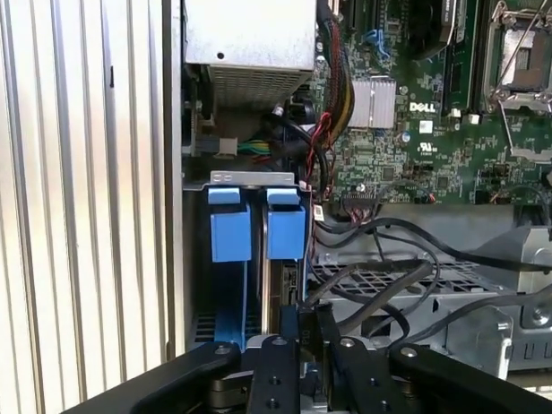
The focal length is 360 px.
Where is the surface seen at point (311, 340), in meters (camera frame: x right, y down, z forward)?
(0.014, 0.053, 0.141)

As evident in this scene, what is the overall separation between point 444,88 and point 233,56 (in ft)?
0.81

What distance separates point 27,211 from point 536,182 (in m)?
0.49

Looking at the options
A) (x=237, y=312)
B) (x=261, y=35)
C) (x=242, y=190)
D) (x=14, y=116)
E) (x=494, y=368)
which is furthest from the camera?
(x=14, y=116)

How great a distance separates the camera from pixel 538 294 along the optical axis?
244 millimetres

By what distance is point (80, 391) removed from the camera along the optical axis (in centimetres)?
33.0

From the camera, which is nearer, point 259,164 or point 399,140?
point 259,164

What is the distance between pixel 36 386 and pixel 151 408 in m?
0.33

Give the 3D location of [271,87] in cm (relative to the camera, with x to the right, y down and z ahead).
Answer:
(-0.3, -7.2, 21.4)

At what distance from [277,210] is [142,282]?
20.0 cm

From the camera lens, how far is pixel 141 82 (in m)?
0.31

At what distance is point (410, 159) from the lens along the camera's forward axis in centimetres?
33.9

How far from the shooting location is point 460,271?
1.058 ft

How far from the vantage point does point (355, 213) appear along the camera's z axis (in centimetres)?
33.3

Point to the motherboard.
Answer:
(419, 125)

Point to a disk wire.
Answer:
(388, 297)

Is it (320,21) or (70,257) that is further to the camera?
(70,257)

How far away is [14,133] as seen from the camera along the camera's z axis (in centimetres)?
29.7

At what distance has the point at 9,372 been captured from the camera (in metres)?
0.32
